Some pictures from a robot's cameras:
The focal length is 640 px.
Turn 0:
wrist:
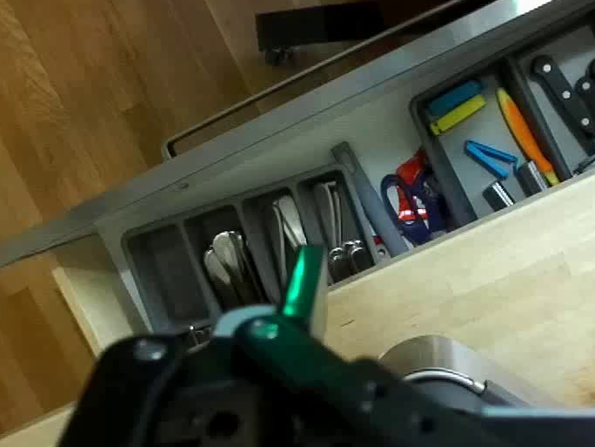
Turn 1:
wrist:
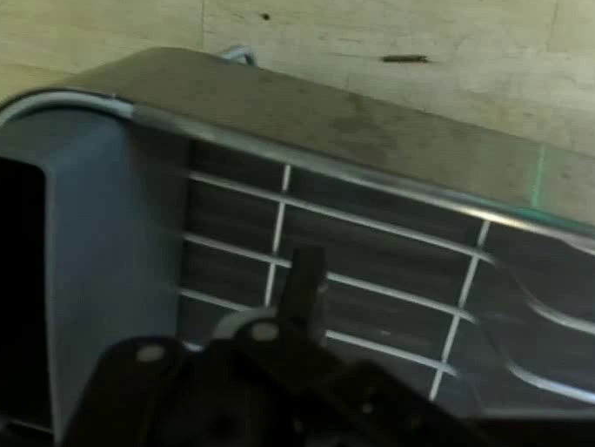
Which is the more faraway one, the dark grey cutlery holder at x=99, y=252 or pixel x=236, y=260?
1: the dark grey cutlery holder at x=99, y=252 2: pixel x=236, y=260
2
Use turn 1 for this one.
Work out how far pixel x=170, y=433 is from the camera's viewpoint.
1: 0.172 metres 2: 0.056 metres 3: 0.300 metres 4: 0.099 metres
4
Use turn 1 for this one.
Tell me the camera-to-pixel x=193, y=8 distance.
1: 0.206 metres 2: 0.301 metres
2
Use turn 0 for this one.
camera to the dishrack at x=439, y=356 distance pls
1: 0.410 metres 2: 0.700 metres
1
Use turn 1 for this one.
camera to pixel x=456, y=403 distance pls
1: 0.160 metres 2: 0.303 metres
2
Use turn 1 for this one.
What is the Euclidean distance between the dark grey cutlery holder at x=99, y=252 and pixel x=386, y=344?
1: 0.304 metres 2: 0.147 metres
2
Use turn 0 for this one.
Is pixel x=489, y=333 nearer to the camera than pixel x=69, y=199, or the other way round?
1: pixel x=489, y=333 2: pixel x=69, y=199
1
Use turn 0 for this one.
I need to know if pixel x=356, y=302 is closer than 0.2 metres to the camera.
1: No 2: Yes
1
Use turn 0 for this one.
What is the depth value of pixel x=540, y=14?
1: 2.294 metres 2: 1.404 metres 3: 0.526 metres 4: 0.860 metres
3
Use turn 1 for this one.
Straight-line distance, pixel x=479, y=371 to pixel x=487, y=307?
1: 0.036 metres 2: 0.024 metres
1
